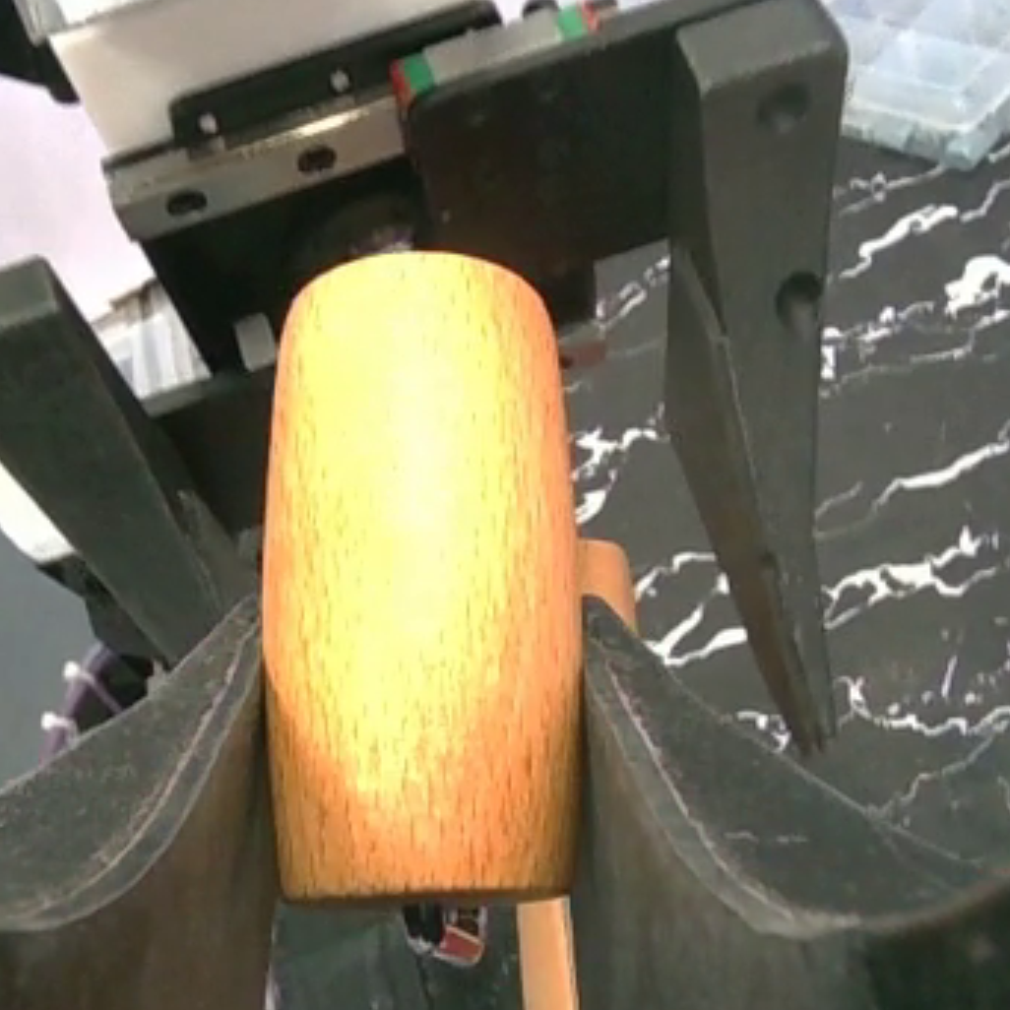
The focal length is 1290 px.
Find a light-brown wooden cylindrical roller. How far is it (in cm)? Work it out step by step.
Position in the image: (417, 450)
Edges: (420, 255), (420, 899)
Span in pixels = 899 - 255 = 644 px
Real span ≈ 5.7 cm
Distance = focal length · real span / span in pixels = 1290 · 5.7 / 644 = 11.4 cm
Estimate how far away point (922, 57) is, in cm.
67.2
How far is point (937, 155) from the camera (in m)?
0.667
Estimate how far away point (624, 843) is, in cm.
9.1
